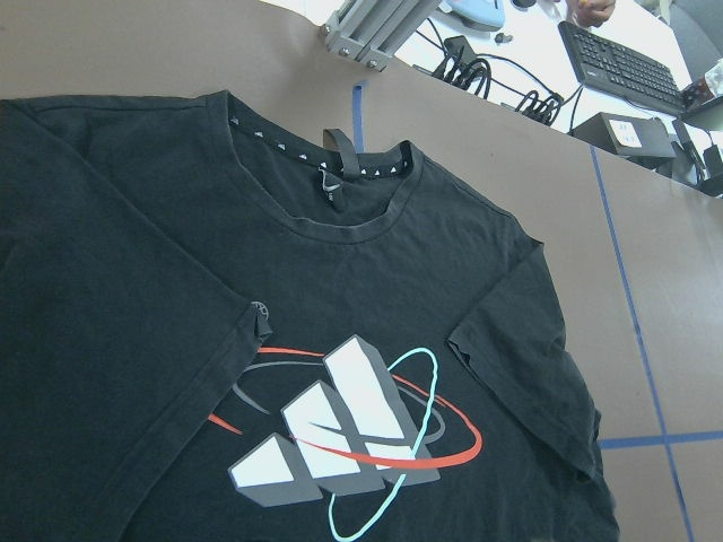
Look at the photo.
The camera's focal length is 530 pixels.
(1) How far is point column 193, row 105 from where the picture was taken? (in cm) Roughly is fine.
Solution: 40 cm
(2) How far is point column 696, row 440 from where the picture was taken? (in cm) Roughly is fine.
Solution: 64 cm
(3) How far is point column 306, row 474 from where the picture was taken? (in cm) Roughly is fine.
Solution: 36 cm
(4) How far is point column 320, row 445 from where the picture was taken? (in cm) Roughly is fine.
Solution: 37 cm
(5) How far is point column 123, row 228 from where the picture was taken? (in cm) Roughly is fine.
Solution: 34 cm
